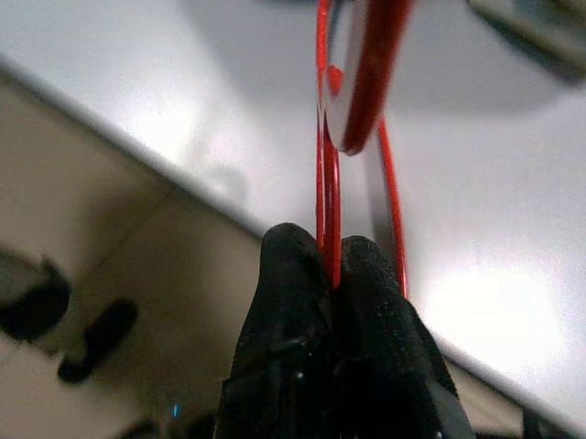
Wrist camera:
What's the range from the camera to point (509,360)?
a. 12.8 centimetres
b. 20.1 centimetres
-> a
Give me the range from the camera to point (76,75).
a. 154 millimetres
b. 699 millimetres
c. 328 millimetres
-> a
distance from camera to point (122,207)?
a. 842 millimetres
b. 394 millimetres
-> a
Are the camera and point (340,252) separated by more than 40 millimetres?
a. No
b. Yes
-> b
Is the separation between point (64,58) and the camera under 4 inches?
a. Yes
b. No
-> b
